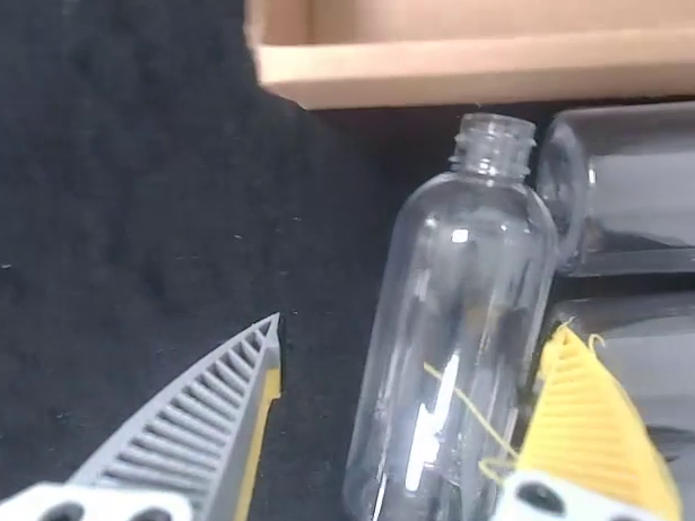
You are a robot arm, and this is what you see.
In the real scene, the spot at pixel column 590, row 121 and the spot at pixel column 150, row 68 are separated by 12.4 centimetres, point to point.
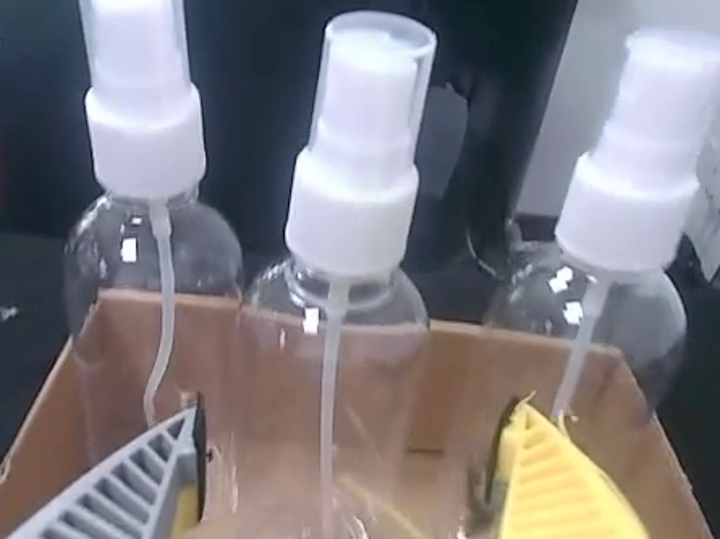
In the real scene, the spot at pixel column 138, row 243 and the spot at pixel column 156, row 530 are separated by 6.9 centimetres, point to point.
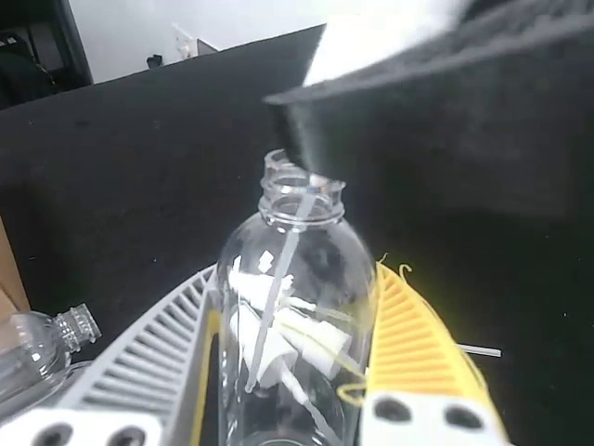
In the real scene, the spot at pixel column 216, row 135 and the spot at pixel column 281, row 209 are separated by 29.9 centimetres, point to point.
